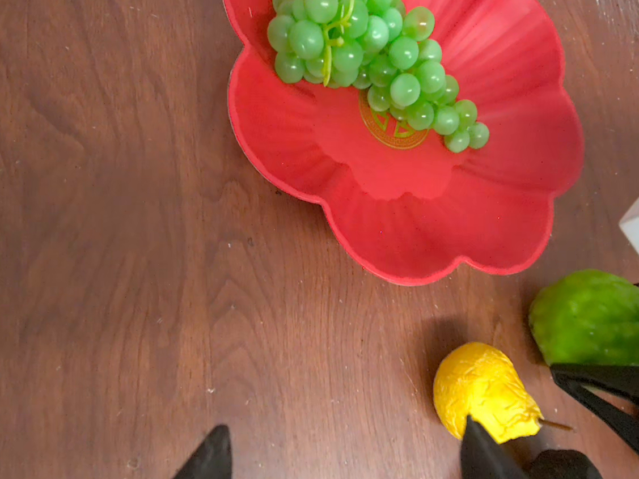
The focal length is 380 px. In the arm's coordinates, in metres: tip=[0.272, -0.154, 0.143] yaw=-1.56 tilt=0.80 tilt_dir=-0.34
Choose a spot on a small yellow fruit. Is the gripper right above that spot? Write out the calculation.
Small yellow fruit: pixel (477, 383)
Where the gripper would land: (266, 382)
Gap right in the picture ≈ 0.110 m
Gap up in the picture ≈ -0.001 m
Picture right, in the arm's axes = (cos(yaw), sin(yaw)) = (cos(-1.56), sin(-1.56)) = (0.011, -1.000)
Picture up, in the arm's axes = (-sin(yaw), cos(yaw)) = (1.000, 0.011)
Move = gap right × picture right + gap up × picture up = 0.110 × (0.011, -1.000) + (-0.001) × (1.000, 0.011) = (0.000, -0.110) m
Target = tip + move = (0.272, -0.154) + (0.000, -0.110) = (0.272, -0.264) m
Distance to move = √(0.000² + (-0.110)²) = 0.110 m
Lined up (within 0.02 m)? 0.110 ≥ 0.02, so no
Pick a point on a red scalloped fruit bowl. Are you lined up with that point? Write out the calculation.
Red scalloped fruit bowl: pixel (424, 208)
Where the gripper would land: (266, 382)
Gap right in the picture ≈ 0.101 m
Gap up in the picture ≈ 0.102 m
Picture right, in the arm's axes = (cos(yaw), sin(yaw)) = (cos(-1.56), sin(-1.56)) = (0.011, -1.000)
Picture up, in the arm's axes = (-sin(yaw), cos(yaw)) = (1.000, 0.011)
Move = gap right × picture right + gap up × picture up = 0.101 × (0.011, -1.000) + 0.102 × (1.000, 0.011) = (0.103, -0.100) m
Target = tip + move = (0.272, -0.154) + (0.103, -0.100) = (0.375, -0.254) m
Distance to move = √(0.103² + (-0.100)²) = 0.144 m
Lined up (within 0.02 m)? 0.144 ≥ 0.02, so no
